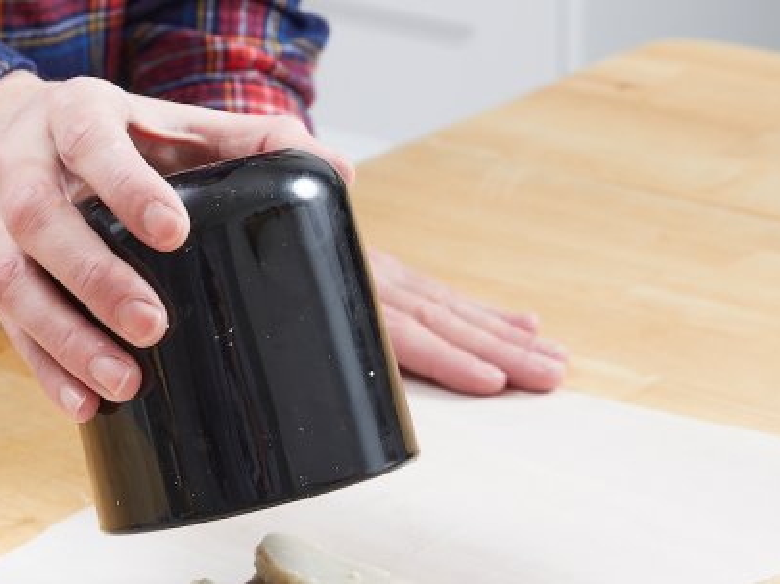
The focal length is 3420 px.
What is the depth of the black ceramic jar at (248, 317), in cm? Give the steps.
Endpoints: (179, 173), (263, 510)
True size ≈ 9.5 cm
Size in the image = √((263 - 179)² + (510 - 173)²) = 347 px
Depth = focal length · true size / size in the image = 3420 · 9.5 / 347 = 93.6 cm
